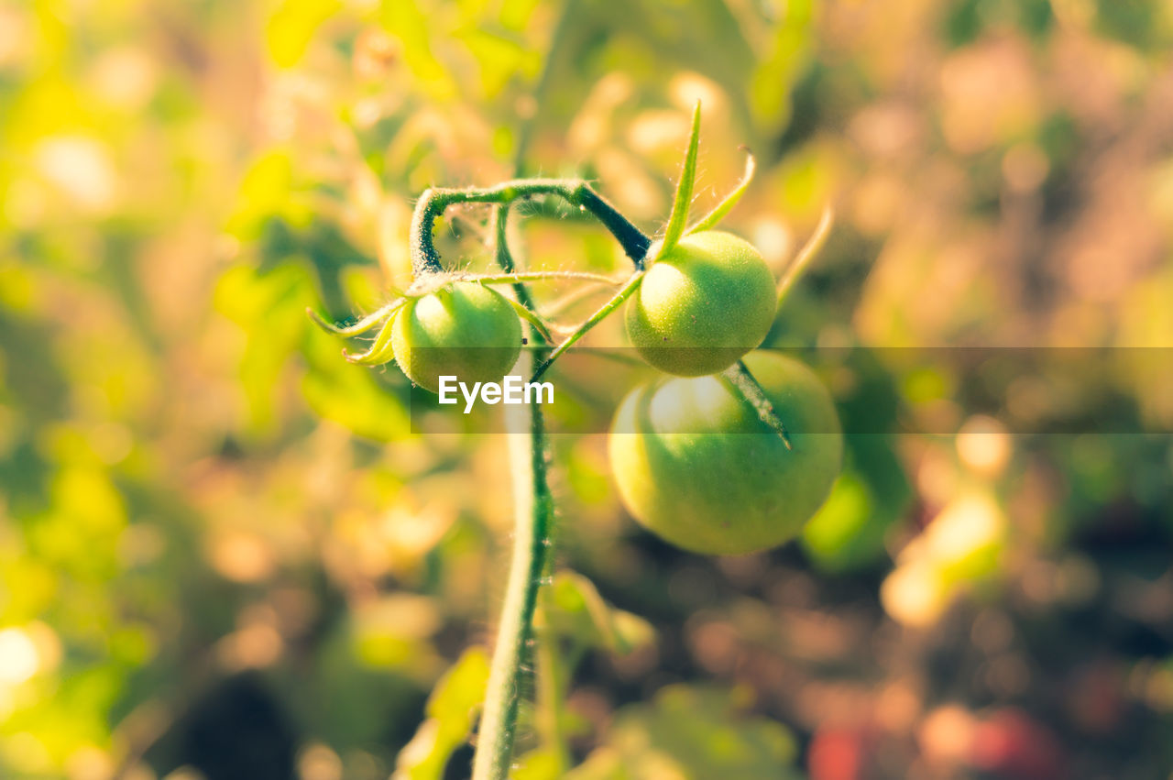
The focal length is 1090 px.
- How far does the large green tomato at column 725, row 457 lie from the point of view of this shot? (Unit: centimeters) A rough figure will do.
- 20 centimeters
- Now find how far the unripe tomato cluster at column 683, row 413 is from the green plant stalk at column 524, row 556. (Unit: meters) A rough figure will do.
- 0.04 meters
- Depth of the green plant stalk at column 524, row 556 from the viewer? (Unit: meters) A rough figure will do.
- 0.19 meters
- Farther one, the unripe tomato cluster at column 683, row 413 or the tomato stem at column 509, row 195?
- the unripe tomato cluster
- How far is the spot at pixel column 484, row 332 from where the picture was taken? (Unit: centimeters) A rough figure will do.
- 16 centimeters
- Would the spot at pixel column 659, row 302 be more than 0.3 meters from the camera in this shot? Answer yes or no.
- no
